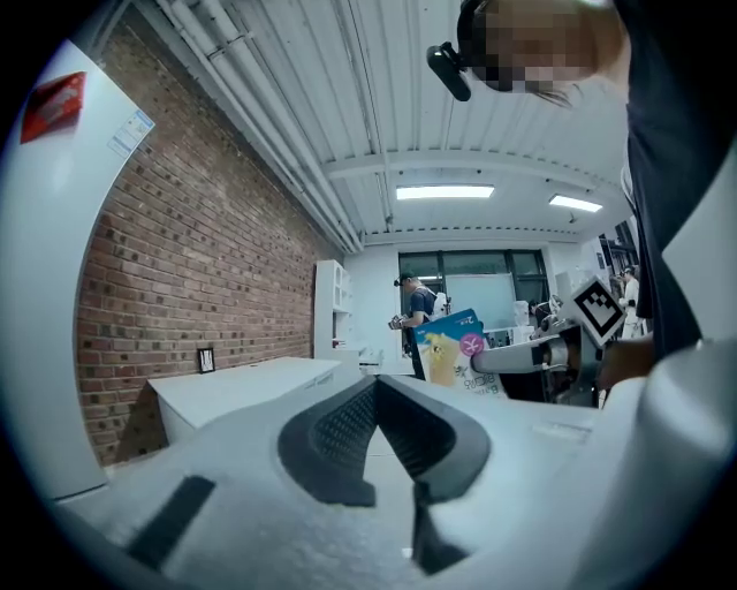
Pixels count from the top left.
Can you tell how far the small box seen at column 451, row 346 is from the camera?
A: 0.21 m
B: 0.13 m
A
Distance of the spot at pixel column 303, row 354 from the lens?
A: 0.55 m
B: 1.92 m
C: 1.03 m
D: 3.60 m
B
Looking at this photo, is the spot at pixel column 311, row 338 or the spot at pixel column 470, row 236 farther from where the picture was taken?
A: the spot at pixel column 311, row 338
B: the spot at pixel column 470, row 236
B
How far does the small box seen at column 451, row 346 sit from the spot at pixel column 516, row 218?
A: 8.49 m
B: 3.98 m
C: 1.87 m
B
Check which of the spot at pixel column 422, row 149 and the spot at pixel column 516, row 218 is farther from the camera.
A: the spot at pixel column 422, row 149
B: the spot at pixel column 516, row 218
B
